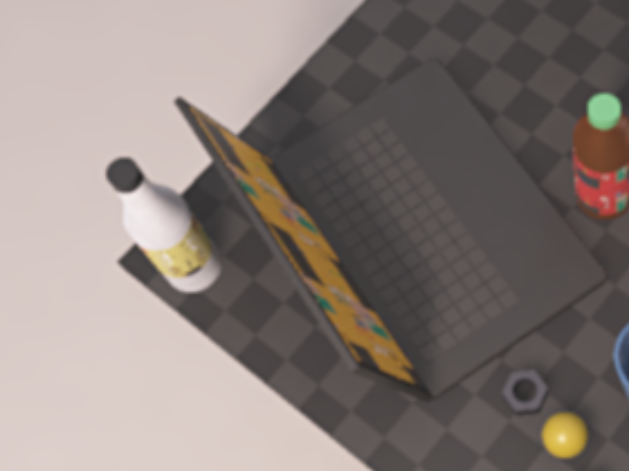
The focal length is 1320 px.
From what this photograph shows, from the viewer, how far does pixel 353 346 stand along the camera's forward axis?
1170 mm

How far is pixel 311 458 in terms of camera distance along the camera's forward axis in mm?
2056

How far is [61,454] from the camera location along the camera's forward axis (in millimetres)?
2143

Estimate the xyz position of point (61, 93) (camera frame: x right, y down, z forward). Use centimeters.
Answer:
(-44.4, -25.4, 241.0)

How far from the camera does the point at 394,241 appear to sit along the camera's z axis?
1.387 metres

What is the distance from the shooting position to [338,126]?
1.454 metres

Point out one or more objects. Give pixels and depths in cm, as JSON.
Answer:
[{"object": "nut", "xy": [515, 384], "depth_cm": 129.9}, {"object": "laptop", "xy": [409, 232], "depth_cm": 138.7}]

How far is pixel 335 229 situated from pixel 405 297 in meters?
0.109

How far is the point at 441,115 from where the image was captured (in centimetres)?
143.4

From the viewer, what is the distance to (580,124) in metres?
1.245

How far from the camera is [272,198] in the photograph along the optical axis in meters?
1.316

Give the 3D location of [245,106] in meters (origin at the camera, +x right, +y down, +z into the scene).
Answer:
(-0.118, -0.225, 2.325)
